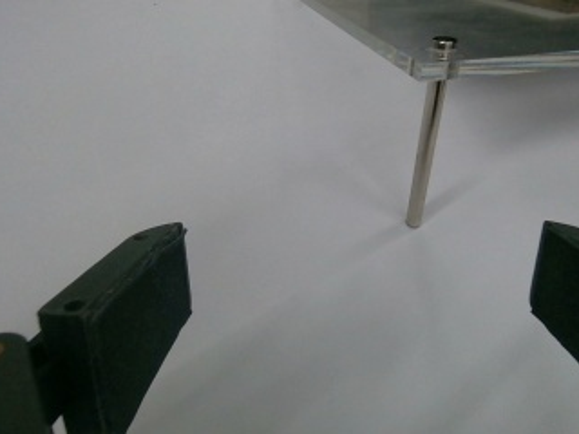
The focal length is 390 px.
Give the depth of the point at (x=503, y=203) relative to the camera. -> 16 cm.
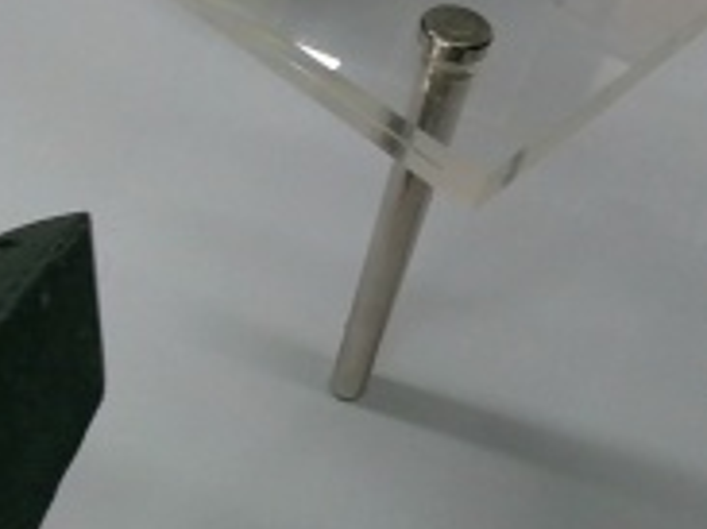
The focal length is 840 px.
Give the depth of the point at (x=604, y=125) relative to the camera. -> 17 cm.
